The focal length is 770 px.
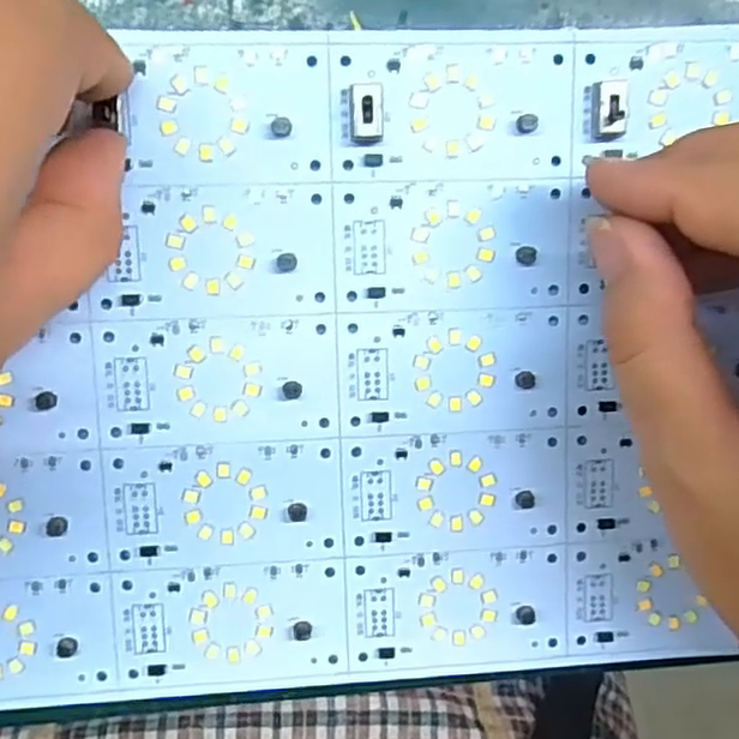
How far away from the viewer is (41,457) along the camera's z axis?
0.192 meters

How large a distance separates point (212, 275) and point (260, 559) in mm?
74

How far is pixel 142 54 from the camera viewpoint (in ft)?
0.591

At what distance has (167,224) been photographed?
0.187 m

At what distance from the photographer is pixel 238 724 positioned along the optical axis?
24.4 centimetres

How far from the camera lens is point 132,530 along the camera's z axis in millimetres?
197

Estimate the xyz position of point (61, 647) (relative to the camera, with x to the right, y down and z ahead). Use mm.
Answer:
(-78, 71, 197)

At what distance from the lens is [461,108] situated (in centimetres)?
18.9

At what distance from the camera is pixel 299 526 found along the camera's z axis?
0.201 meters

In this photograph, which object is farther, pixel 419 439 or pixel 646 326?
pixel 419 439

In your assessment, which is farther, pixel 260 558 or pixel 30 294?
pixel 260 558

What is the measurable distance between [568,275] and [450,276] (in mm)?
30

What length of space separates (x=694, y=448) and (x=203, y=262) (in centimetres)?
12.0

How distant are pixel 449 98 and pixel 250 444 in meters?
0.099

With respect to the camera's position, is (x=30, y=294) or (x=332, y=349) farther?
(x=332, y=349)

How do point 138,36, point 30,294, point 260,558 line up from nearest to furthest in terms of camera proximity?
point 30,294
point 138,36
point 260,558

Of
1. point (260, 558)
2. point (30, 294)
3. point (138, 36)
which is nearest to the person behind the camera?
point (30, 294)

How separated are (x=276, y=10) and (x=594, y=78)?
0.083 m

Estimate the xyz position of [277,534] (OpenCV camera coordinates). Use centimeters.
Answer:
(-2.4, 4.3, 20.1)

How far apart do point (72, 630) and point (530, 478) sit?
12.5cm

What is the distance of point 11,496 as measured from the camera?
19.2cm

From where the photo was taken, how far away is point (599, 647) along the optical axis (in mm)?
212

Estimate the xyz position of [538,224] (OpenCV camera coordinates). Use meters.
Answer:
(0.043, -0.037, 0.195)
